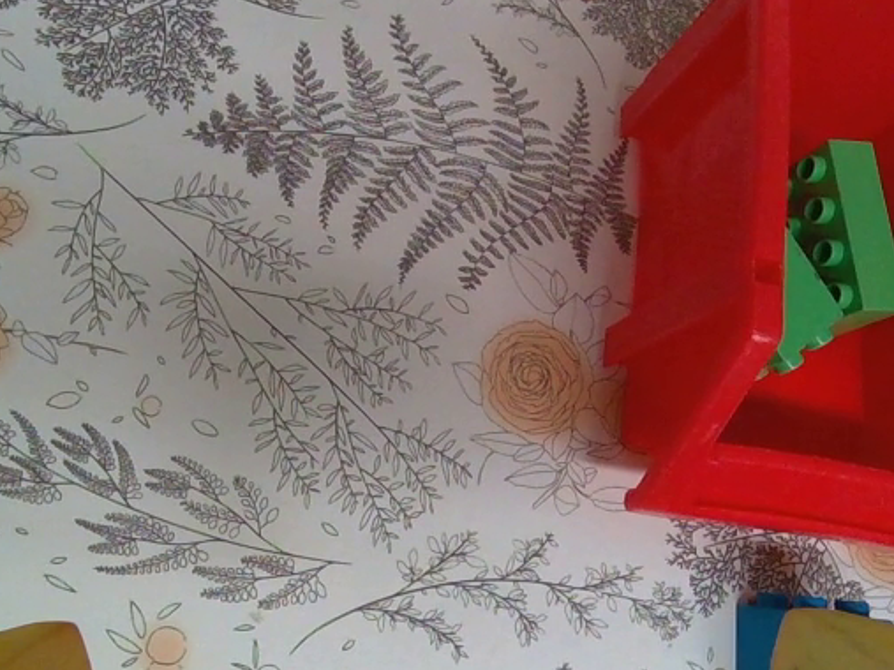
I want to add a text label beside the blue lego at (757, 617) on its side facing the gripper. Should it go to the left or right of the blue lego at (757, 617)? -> Left
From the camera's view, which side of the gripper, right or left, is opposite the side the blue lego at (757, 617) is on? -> Left
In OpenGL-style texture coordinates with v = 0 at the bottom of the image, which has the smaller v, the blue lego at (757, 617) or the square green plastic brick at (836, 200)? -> The blue lego
